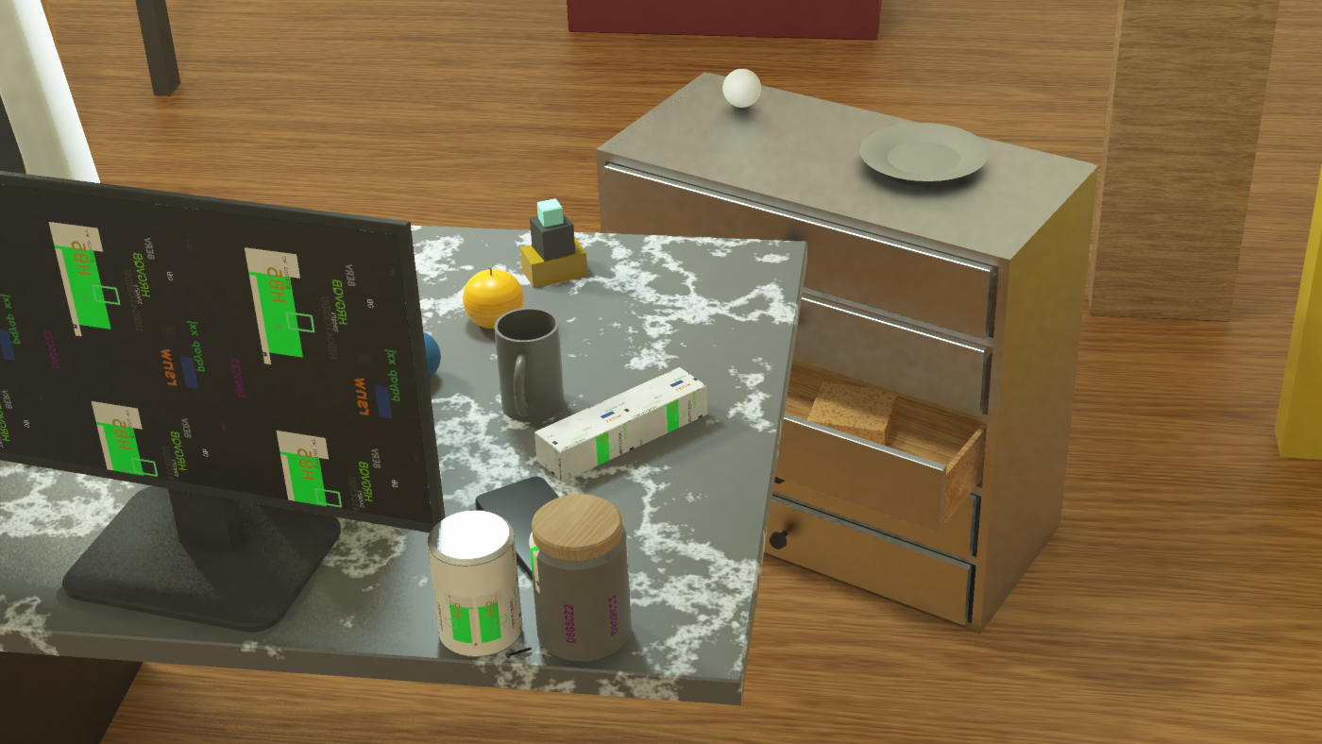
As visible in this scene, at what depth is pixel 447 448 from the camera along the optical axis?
6.326 feet

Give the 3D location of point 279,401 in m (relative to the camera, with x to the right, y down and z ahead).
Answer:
(-0.329, 0.026, 1.649)

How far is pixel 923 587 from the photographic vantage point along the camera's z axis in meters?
2.805

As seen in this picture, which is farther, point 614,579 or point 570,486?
point 570,486

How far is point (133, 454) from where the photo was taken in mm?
1737

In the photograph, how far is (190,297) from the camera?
1.614 metres

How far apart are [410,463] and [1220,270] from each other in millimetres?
2181

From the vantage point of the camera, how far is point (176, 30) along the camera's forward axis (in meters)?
4.766

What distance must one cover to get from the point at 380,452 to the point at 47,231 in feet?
1.104

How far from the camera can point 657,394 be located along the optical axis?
6.341 feet

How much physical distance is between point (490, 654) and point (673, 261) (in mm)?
697

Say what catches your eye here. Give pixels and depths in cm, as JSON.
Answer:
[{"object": "cube", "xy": [552, 239], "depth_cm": 216.3}, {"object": "jar", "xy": [581, 578], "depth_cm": 159.9}]

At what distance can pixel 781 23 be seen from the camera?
4.589 m

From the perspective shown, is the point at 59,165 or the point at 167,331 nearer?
the point at 167,331

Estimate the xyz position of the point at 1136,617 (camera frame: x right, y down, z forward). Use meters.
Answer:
(0.702, 0.363, 2.825)

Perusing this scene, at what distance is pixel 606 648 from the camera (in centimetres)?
164.8

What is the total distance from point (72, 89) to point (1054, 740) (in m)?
2.928

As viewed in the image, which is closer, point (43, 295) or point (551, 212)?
point (43, 295)
